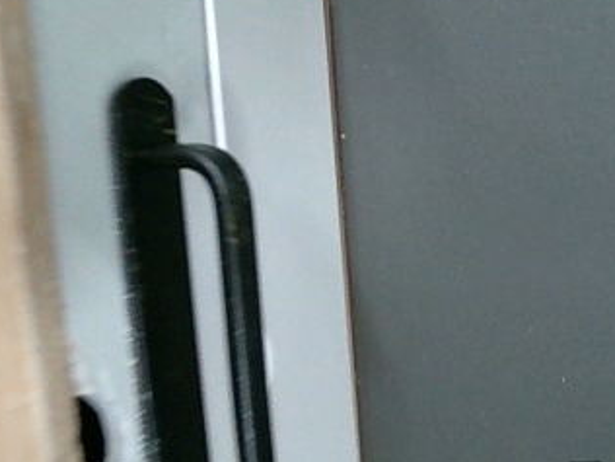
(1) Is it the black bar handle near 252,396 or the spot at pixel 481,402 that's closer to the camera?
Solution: The black bar handle near 252,396.
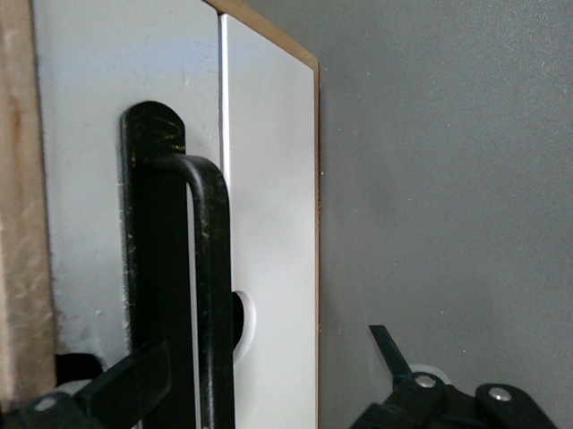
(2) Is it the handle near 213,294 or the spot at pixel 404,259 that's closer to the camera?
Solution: The handle near 213,294.
